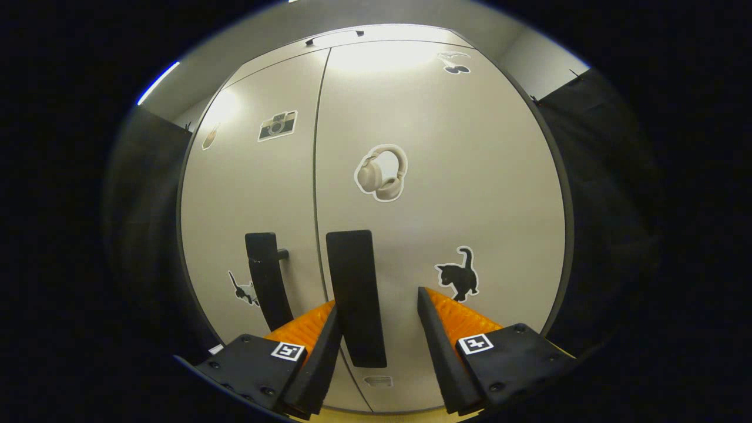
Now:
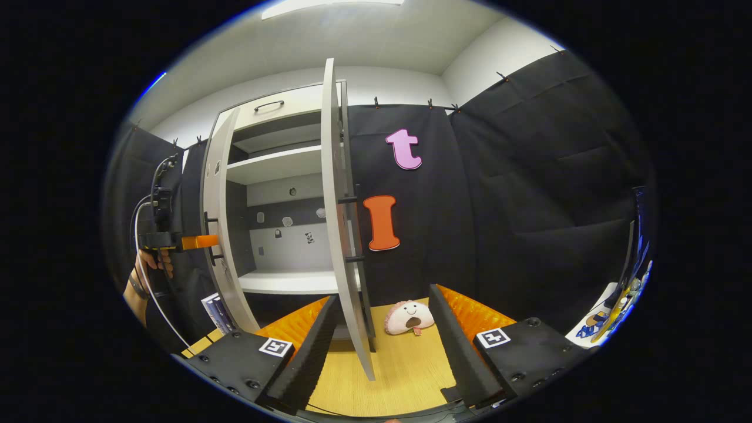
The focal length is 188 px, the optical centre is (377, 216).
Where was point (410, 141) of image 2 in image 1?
hidden
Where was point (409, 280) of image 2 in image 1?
hidden
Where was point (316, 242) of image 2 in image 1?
hidden
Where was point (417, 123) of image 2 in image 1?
hidden
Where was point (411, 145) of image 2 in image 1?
hidden
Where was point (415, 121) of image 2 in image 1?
hidden
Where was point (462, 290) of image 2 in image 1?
hidden
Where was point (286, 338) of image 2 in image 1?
on the gripper
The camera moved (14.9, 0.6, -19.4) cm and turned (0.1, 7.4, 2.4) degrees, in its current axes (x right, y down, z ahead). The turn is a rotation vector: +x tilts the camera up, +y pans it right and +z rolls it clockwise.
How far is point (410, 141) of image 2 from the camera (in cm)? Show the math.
In image 1: hidden, so can't triangulate
Depth ≈ 93.0 cm
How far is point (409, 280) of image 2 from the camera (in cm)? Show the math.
In image 1: hidden, so can't triangulate
Depth ≈ 92.0 cm
